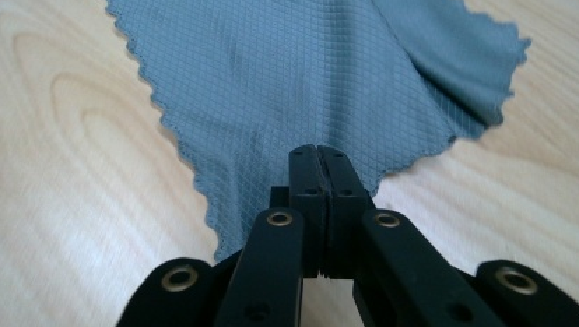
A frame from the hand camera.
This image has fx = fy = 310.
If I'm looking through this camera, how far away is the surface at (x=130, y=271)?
9.9 cm

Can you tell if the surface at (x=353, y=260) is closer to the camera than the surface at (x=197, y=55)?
yep

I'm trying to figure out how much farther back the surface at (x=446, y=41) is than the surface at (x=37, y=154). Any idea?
3.3 cm

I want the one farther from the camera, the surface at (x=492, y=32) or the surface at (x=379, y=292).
the surface at (x=492, y=32)

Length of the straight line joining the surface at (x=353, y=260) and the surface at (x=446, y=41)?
12.2 cm

